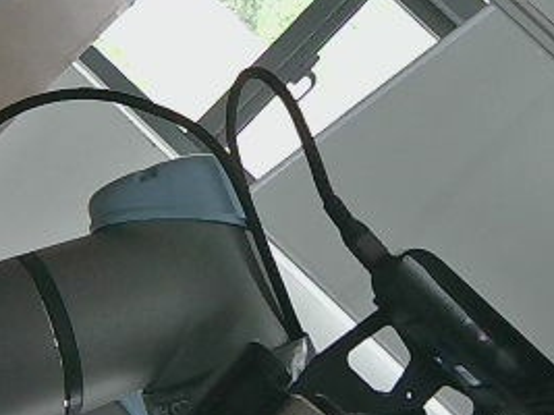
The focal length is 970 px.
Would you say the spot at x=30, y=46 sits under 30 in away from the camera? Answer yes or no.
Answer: no
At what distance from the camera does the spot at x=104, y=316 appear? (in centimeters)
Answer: Depth: 43.9 cm.
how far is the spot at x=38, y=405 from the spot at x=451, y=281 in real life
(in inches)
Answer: approx 7.3 in
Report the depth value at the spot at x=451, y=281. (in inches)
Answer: It's roughly 15.3 in from the lens.
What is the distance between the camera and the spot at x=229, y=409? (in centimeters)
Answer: I'd estimate 33.1 cm.
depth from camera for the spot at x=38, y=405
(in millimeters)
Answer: Around 427 mm.
